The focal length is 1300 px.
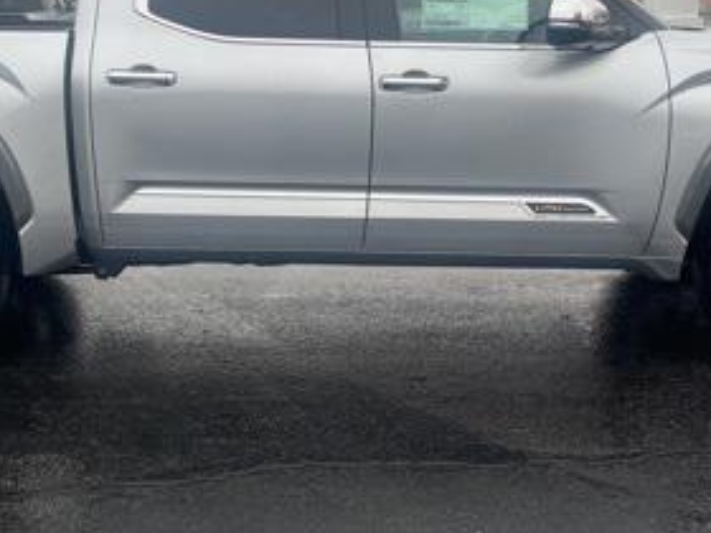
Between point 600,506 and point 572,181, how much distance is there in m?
1.49

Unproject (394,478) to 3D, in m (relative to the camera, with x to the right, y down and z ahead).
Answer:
(0.13, 0.71, 4.46)

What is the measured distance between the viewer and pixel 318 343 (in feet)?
19.7

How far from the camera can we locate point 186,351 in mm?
5867

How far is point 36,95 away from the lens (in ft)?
16.7

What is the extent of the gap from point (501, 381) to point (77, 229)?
1866 mm

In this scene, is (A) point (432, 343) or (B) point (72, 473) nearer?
(B) point (72, 473)

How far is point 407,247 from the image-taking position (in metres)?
5.29

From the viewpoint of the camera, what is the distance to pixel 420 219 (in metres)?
5.25

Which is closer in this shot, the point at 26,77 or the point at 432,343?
the point at 26,77

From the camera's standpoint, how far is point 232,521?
4.10 meters

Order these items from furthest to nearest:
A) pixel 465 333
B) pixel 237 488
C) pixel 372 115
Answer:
pixel 465 333, pixel 372 115, pixel 237 488

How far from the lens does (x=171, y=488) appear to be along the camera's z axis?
4339 mm

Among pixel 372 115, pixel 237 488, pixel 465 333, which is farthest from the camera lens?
pixel 465 333

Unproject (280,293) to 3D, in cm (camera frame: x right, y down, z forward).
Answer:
(-40, 14, 694)

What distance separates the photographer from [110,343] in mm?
5968

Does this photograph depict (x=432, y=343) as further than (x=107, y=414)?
Yes

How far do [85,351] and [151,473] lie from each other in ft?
4.95

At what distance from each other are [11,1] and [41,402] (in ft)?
43.0

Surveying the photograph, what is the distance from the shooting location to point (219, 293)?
6.94 meters

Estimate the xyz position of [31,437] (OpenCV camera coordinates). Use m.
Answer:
(-1.19, 0.63, 4.77)

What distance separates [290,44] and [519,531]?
2.17 metres

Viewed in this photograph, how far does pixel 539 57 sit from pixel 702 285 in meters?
1.30
